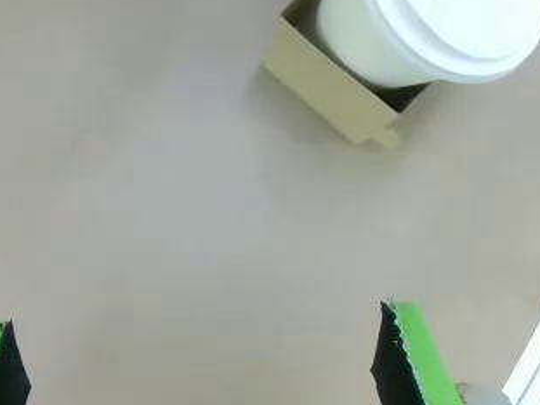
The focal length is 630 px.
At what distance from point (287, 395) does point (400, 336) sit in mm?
284

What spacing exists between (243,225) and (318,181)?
56mm

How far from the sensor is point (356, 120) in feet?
1.222

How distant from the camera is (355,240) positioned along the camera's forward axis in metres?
0.406

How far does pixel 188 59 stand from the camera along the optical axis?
40.1 centimetres

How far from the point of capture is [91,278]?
0.381 metres

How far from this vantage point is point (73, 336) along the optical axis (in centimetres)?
37.6

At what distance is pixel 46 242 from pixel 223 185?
11.8 centimetres

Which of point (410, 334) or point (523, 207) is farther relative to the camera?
point (523, 207)

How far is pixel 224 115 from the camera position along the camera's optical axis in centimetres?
40.1

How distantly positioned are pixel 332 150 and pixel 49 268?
197mm

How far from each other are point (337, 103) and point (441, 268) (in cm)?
13.5

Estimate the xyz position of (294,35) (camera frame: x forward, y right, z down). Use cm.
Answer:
(33.4, 1.4, -9.0)

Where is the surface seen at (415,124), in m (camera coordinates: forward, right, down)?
(0.419, 0.100, -0.052)

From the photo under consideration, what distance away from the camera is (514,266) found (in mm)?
421

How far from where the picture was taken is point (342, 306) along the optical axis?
1.317 ft

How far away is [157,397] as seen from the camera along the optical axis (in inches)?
14.97

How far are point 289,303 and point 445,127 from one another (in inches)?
6.28

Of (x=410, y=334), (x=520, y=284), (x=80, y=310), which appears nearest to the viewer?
(x=410, y=334)

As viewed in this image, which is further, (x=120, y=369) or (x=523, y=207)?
(x=523, y=207)

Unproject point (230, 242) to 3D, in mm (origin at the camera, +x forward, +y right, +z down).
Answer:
(395, -25, 25)

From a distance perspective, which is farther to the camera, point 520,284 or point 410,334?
point 520,284

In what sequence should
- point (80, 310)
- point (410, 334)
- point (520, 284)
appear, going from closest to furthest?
point (410, 334)
point (80, 310)
point (520, 284)
